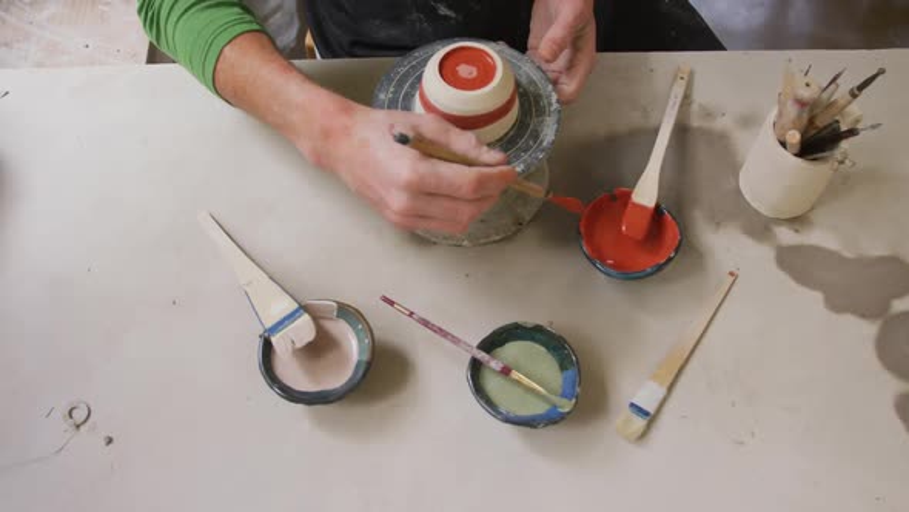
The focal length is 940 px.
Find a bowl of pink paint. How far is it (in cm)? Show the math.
Pixel: (321, 357)
Edge pixels: (275, 392), (367, 323)
Span in pixels = sqrt((367 - 275)^2 + (392 - 323)^2) = 115 px
Physical span ≈ 10.7 cm
Depth = focal length * physical span / span in pixels = 940 * 10.7 / 115 = 87.5 cm
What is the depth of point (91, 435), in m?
0.863
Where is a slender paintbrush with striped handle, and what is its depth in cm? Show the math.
Pixel: (484, 358)
Edge pixels: (382, 298), (570, 409)
Span in pixels = sqrt((570 - 382)^2 + (409 - 298)^2) = 218 px
Physical span ≈ 19.6 cm
Depth = focal length * physical span / span in pixels = 940 * 19.6 / 218 = 84.5 cm
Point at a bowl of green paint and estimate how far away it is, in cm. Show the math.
Pixel: (530, 363)
Edge pixels: (470, 387), (576, 363)
Span in pixels = sqrt((576 - 470)^2 + (387 - 363)^2) = 109 px
Physical span ≈ 9.9 cm
Depth = focal length * physical span / span in pixels = 940 * 9.9 / 109 = 85.4 cm
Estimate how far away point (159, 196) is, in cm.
98.7
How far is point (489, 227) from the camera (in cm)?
94.3
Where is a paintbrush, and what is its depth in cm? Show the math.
Pixel: (470, 162)
Edge pixels: (392, 134), (584, 208)
Span in pixels = sqrt((584 - 392)^2 + (208 - 134)^2) = 206 px
Physical span ≈ 17.8 cm
Depth = focal length * physical span / span in pixels = 940 * 17.8 / 206 = 81.2 cm
